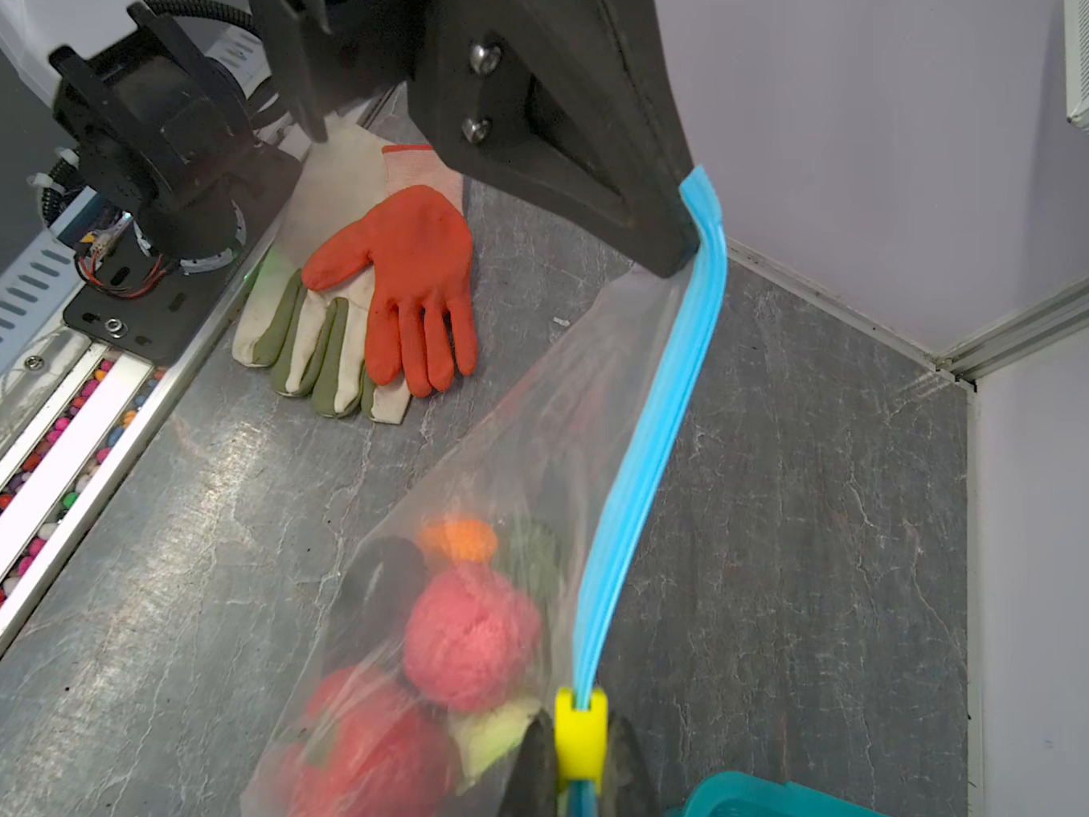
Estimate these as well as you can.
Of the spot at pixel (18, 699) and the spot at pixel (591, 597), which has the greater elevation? The spot at pixel (591, 597).
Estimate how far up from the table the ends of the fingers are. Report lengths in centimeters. 31.3cm.
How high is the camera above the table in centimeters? 41.5cm.
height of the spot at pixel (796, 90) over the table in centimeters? 12.9cm.
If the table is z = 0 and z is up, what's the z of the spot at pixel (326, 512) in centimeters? 0.0cm.
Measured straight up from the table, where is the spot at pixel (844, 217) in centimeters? 5.2cm.
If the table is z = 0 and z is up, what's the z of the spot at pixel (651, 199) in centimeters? 32.4cm.
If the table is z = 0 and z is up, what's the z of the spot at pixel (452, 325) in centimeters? 1.6cm.
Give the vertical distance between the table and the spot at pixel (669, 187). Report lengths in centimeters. 32.7cm.
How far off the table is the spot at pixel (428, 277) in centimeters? 2.9cm.
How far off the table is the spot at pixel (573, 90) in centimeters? 33.3cm.
